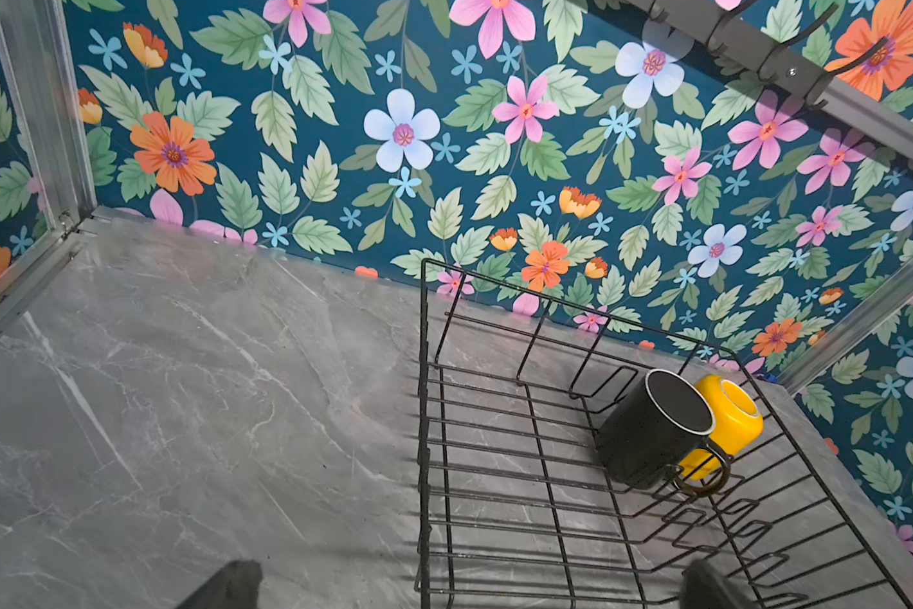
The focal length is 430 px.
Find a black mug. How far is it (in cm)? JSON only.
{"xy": [659, 422], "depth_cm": 41.9}
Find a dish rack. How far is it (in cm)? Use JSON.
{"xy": [557, 555], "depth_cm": 41.0}
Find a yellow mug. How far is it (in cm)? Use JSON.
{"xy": [737, 417], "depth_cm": 46.2}
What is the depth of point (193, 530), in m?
0.319
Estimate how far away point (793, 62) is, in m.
0.468
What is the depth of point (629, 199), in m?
0.602
